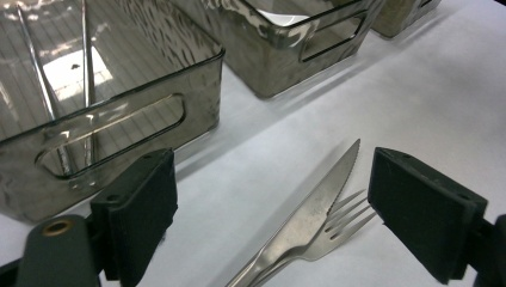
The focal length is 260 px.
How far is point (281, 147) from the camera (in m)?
0.218
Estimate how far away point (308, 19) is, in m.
0.192
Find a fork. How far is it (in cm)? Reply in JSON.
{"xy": [334, 232], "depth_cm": 18.4}
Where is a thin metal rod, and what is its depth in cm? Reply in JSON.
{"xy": [49, 98], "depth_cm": 21.5}
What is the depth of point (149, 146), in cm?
17.8
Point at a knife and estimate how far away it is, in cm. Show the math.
Position in the image: (297, 230)
Endpoints: (294, 213), (315, 232)
Size in the image = √((315 - 294)² + (232 - 213)²) = 28 px
True size ≈ 1.9 cm
Depth = focal length · true size / size in the image = 260 · 1.9 / 28 = 17.6 cm
